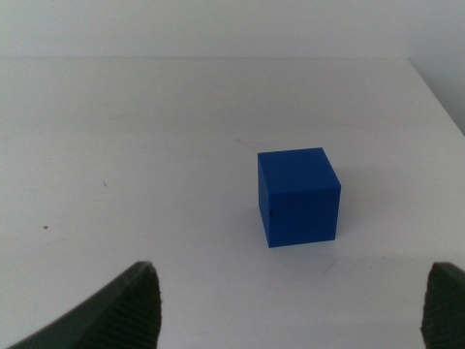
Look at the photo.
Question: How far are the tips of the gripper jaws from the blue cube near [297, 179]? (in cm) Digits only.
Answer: 18.0

